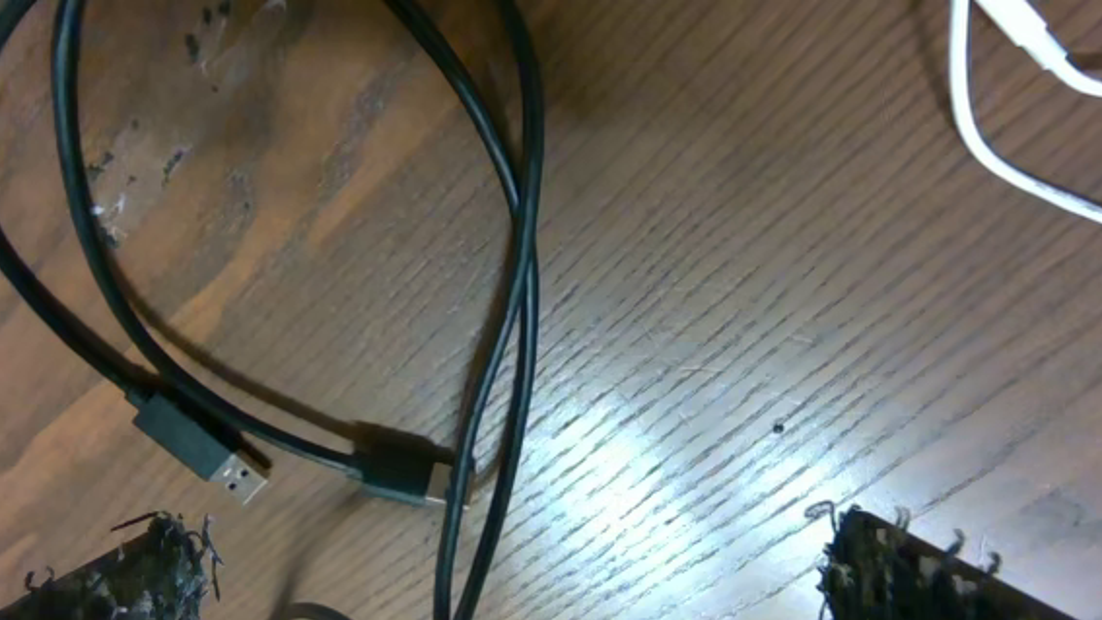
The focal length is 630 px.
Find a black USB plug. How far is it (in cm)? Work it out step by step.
Location: (214, 455)
Endpoints: (138, 407), (263, 485)
Size in the image = sqrt((263 - 138)^2 + (485 - 407)^2) = 147 px
Physical size ≈ 4.1 cm
Depth = focal length * physical size / size in the image = 630 * 4.1 / 147 = 17.6 cm
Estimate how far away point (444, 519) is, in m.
0.18
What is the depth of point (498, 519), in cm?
18.1
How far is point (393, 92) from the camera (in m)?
0.14
